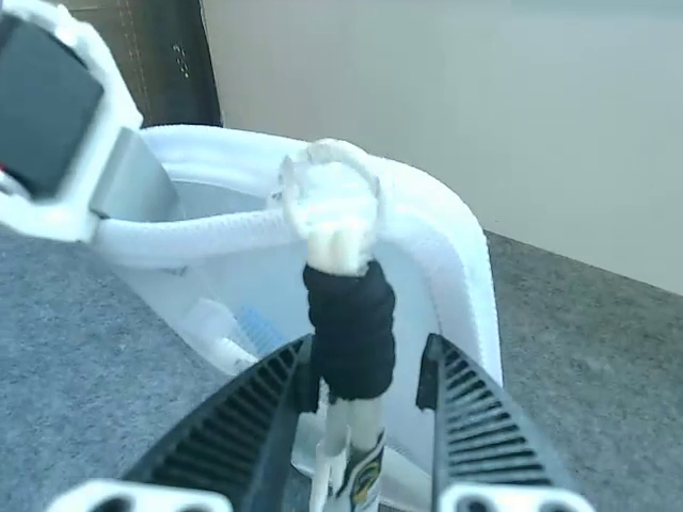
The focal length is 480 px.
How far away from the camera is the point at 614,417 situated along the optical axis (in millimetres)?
300

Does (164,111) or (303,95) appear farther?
(164,111)

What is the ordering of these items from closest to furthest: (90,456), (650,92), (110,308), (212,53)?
(90,456), (650,92), (110,308), (212,53)

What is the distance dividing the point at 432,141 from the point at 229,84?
1.041 feet

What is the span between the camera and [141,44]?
609 millimetres

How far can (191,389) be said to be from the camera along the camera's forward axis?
324 millimetres

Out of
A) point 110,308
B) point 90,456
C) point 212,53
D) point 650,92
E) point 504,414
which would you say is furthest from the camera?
point 212,53

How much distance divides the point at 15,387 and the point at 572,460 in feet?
1.186

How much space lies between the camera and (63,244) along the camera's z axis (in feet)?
1.559

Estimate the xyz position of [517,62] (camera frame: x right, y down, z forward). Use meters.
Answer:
(0.133, -0.159, 0.395)

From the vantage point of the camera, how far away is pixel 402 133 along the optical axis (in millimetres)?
500

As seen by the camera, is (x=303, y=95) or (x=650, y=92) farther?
(x=303, y=95)

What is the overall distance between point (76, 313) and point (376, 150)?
0.330 meters

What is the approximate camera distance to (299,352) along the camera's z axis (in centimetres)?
11.7

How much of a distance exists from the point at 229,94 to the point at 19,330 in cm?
40.5

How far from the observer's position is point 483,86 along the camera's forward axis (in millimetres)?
422

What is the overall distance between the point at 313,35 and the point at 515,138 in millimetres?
247

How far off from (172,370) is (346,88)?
0.341 meters

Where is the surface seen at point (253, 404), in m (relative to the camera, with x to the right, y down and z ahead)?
(-0.020, 0.030, 0.097)

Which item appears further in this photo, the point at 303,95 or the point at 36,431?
the point at 303,95

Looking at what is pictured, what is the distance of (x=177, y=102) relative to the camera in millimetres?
660

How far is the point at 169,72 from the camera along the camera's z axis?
2.091 feet

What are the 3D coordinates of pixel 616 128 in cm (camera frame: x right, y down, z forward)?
(20.1, -9.8, 37.1)
